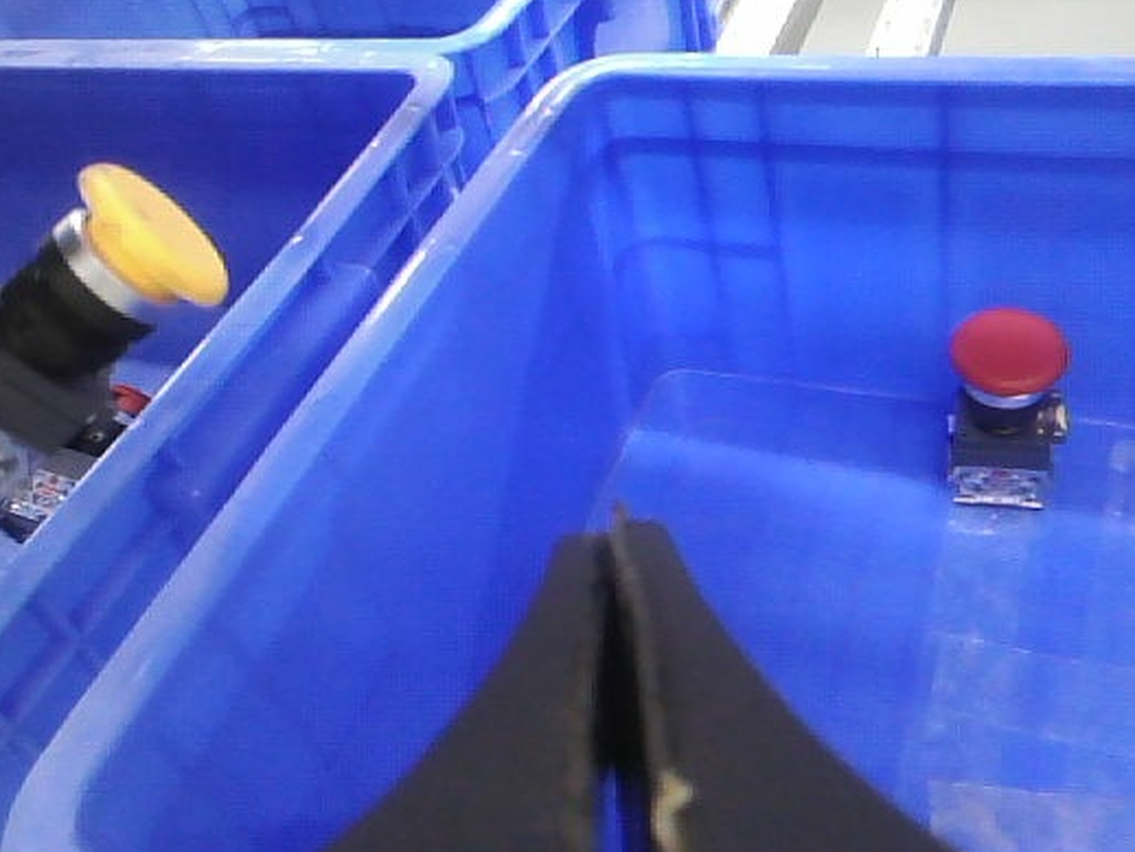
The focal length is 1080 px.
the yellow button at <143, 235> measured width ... 2cm.
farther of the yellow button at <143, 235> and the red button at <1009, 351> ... The red button.
